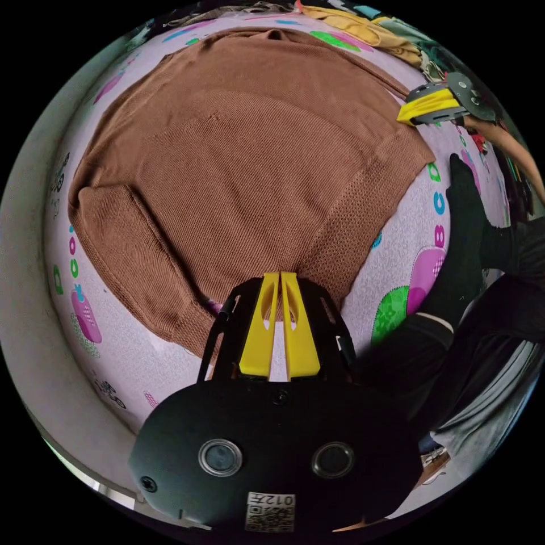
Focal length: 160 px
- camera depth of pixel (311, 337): 76 millimetres.
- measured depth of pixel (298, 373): 62 millimetres.
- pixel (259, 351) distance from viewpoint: 69 millimetres.
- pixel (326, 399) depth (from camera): 46 millimetres.
